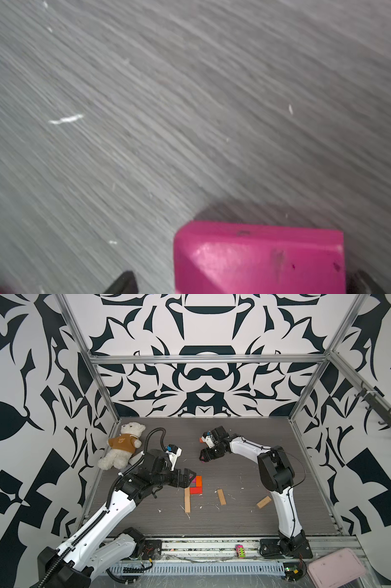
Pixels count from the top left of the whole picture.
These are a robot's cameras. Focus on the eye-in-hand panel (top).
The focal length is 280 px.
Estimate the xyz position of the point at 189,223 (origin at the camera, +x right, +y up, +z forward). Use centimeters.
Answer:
(-0.1, -2.6, 11.0)

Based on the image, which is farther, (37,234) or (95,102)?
(37,234)

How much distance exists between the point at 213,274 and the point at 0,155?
0.15m

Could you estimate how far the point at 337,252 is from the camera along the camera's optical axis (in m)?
0.07

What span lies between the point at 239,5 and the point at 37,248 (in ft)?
0.50

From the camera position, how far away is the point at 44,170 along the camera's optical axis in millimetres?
163

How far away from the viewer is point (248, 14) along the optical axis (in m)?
0.10

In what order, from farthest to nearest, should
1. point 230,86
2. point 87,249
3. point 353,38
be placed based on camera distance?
1. point 87,249
2. point 230,86
3. point 353,38

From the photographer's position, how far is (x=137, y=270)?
13.7 centimetres

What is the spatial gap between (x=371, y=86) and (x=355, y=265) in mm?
56

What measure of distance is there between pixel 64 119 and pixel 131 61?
0.05 meters

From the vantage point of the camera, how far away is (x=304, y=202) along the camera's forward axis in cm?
9.6

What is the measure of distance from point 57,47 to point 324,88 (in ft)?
0.43

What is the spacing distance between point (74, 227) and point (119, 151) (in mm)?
45

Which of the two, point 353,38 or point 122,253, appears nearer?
point 353,38

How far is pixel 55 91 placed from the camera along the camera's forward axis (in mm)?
155

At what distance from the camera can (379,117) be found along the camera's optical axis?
0.266 feet

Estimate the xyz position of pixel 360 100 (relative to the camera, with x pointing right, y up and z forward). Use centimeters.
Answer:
(5.4, 1.4, 8.4)

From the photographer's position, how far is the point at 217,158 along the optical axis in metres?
0.11

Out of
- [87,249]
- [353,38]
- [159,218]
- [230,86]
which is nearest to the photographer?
[353,38]

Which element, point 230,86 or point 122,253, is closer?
point 230,86

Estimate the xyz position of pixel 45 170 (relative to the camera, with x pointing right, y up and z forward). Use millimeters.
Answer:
(-74, -10, 163)

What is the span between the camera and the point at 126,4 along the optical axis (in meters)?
0.13
